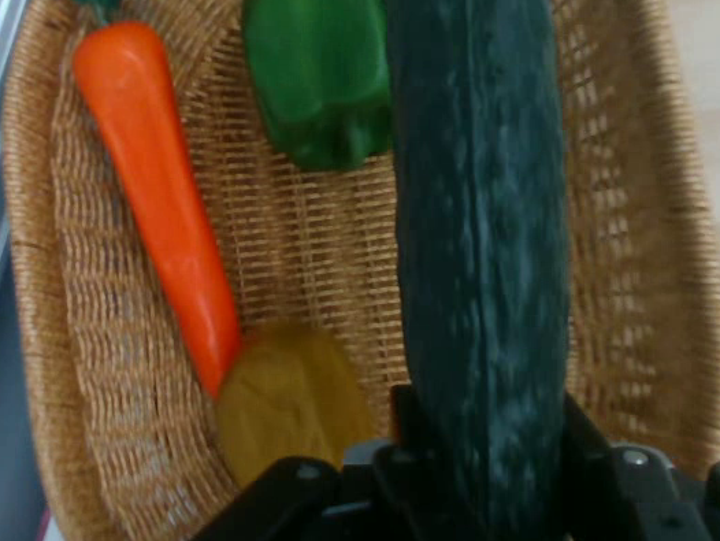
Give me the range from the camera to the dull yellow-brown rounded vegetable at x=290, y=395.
0.330 m
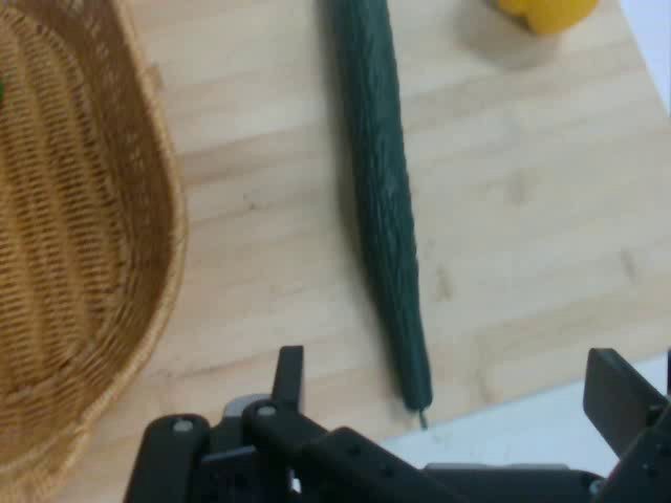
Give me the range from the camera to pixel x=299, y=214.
0.424 m
